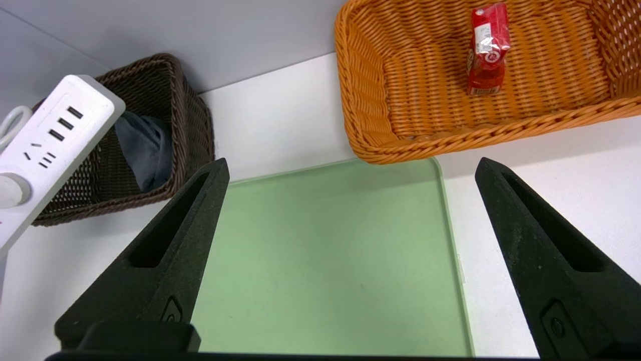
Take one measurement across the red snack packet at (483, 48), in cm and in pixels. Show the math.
Physical span ≈ 3.2 cm
Edge pixels: (469, 47), (507, 50)
Apparent span = sqrt((507 - 469)^2 + (50 - 47)^2) = 38 px
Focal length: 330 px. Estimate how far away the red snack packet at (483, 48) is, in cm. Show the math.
Distance = focal length * physical span / apparent span = 330 * 3.2 / 38 = 27.8 cm
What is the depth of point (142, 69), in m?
0.438
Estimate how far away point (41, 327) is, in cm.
55.6
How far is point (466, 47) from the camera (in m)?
0.388
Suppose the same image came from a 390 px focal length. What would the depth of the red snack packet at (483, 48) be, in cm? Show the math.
Distance = focal length * physical span / apparent span = 390 * 3.2 / 38 = 32.8 cm
